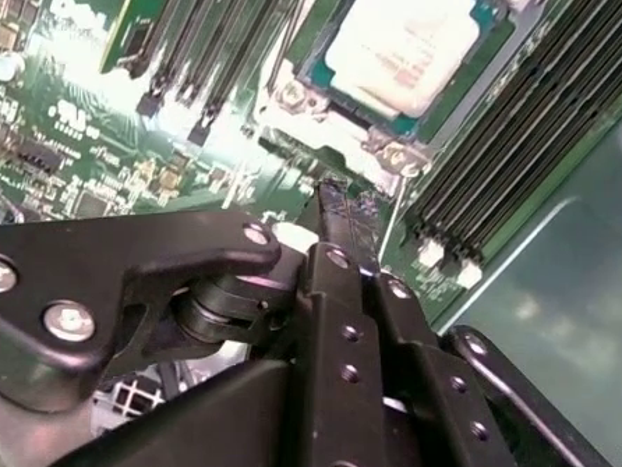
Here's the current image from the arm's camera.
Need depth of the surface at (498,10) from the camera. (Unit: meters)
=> 0.196 m
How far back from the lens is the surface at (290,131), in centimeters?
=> 21.2 cm
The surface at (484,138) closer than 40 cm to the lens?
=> yes
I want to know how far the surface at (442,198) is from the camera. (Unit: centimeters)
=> 23.3 cm
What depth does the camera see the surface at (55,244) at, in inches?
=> 3.2 in
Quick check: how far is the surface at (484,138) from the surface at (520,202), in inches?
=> 1.3 in
